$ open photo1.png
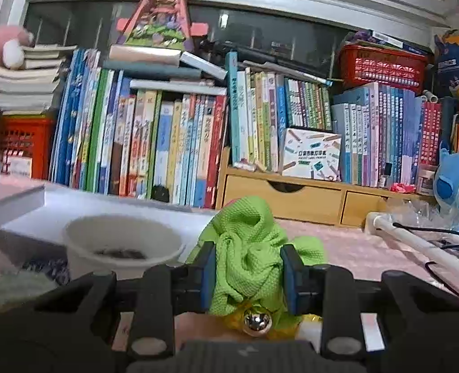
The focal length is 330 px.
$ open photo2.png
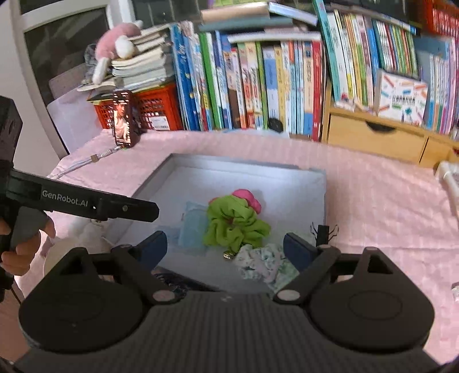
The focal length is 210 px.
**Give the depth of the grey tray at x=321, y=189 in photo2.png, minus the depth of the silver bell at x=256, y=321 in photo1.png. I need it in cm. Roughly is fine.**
19 centimeters

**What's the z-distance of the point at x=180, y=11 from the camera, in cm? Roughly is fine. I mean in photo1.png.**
69 centimeters

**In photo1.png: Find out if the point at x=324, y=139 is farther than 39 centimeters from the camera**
yep

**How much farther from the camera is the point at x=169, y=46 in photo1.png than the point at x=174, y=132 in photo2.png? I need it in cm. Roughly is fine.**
15 centimeters

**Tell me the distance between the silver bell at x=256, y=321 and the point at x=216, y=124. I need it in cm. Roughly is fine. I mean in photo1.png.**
56 centimeters

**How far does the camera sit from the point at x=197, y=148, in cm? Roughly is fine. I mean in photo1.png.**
68 centimeters

